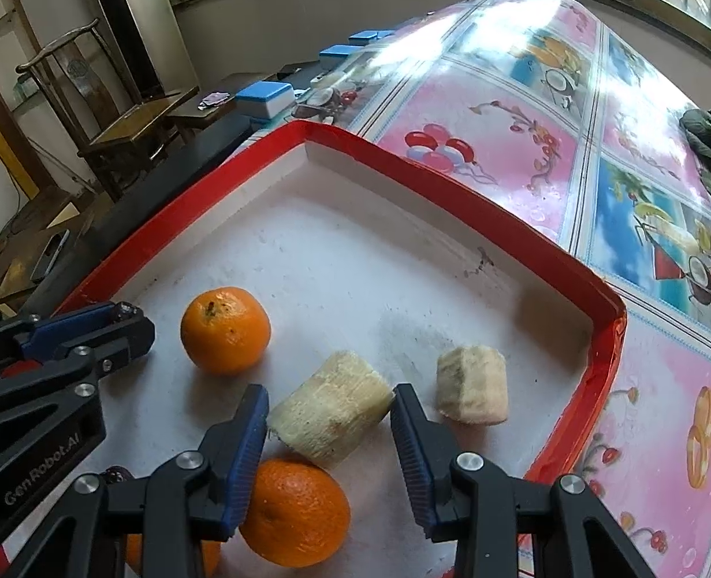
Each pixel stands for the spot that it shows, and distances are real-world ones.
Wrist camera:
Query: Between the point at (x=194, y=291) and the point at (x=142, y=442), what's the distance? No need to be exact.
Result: about 3 in
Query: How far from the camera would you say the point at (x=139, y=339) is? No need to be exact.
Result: about 5 in
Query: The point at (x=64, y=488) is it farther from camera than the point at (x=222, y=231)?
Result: nope
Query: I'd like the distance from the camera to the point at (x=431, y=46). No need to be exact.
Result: about 10 in
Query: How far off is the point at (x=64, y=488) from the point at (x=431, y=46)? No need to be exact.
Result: about 16 in
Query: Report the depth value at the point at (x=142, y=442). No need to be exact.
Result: about 5 in
